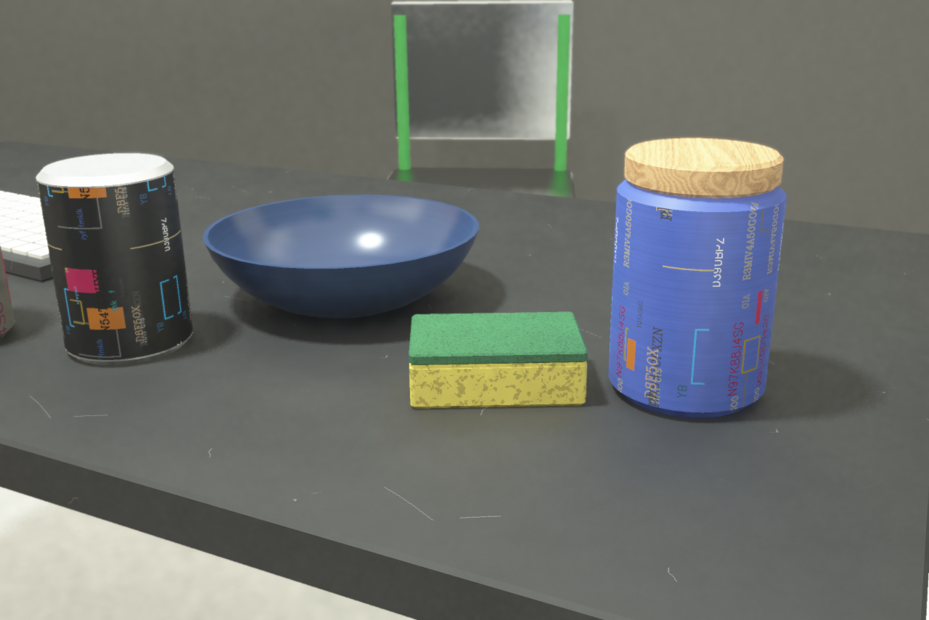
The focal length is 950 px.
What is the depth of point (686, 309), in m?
0.454
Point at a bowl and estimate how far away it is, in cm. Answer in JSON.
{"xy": [342, 244], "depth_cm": 70.9}
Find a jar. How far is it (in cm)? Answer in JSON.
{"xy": [695, 274], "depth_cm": 44.7}
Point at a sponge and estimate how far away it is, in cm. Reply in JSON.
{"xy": [496, 360], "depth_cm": 48.1}
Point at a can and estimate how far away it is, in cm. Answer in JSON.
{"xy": [116, 256], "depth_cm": 52.3}
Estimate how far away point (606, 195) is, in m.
2.907
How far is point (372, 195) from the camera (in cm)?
71.7
